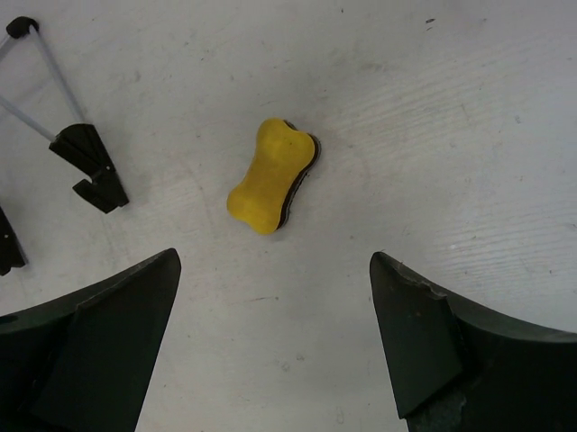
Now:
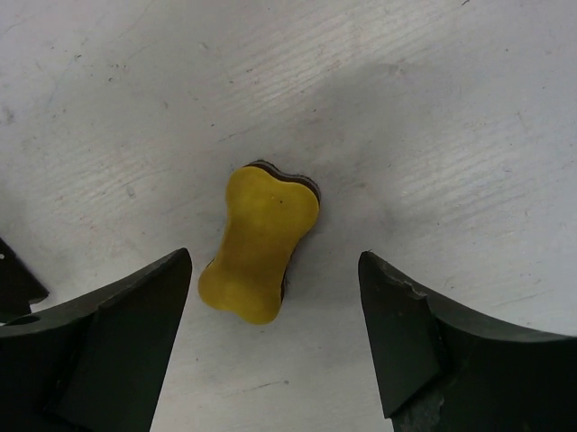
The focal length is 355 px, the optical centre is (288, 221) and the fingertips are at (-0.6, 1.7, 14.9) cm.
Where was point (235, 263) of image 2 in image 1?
[254, 185]
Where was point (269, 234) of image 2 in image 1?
[280, 166]
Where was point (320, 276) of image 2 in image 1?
[314, 212]
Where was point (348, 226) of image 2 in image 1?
[337, 175]
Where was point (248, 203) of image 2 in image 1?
[269, 143]
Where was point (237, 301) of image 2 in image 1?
[251, 213]
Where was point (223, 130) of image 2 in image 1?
[264, 98]
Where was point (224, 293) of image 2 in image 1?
[243, 207]
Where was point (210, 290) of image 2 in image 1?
[234, 204]
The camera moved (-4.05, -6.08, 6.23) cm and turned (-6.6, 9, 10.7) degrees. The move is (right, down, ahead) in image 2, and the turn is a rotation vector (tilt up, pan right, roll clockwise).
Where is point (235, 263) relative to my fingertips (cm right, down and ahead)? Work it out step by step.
Match in image 1: (254, 185)
Lens distortion: small
Without the rotation = (254, 185) rotated by (6.6, -9, -10.7) degrees = (185, 154)
Shift in y = 154 - 263 = -109 px
Pixels from centre = 154 - 221 = -67 px
Depth = (focal length · move down - pixels from centre · move ahead) / shift = (355 · (-6.08) - (-67) · 6.23) / (-109) = (-2158.4 - (-417.41)) / (-109) = -1740.99 / (-109) = 16.0 cm
Right of the camera = (x - centre x) · depth / focal length = (235 - 288) · 16.0 / 355 = -2.4 cm
Down from the camera = (y - centre y) · depth / focal length = (263 - 221) · 16.0 / 355 = 1.9 cm
From the fingertips = (right, down, depth) - fingertips = (-2.4, 1.9, 16.0) - (-0.6, 1.7, 14.9) = (-1.8, 0.2, 1.1) cm
Between the fingers? yes
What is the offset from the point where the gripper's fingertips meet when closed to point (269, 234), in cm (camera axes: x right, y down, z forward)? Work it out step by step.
Match in image 1: (280, 166)
Lens distortion: small
Without the rotation = (280, 166) rotated by (6.6, -9, -10.7) degrees = (208, 130)
Shift in y = 130 - 234 = -104 px
Pixels from centre = 130 - 221 = -91 px
Depth = (focal length · move down - pixels from centre · move ahead) / shift = (355 · (-6.08) - (-91) · 6.23) / (-104) = (-2158.4 - (-566.93)) / (-104) = -1591.47 / (-104) = 15.3 cm
Right of the camera = (x - centre x) · depth / focal length = (269 - 288) · 15.3 / 355 = -0.8 cm
Down from the camera = (y - centre y) · depth / focal length = (234 - 221) · 15.3 / 355 = 0.6 cm
From the fingertips = (right, down, depth) - fingertips = (-0.8, 0.6, 15.3) - (-0.6, 1.7, 14.9) = (-0.2, -1.1, 0.4) cm
Between the fingers? maybe
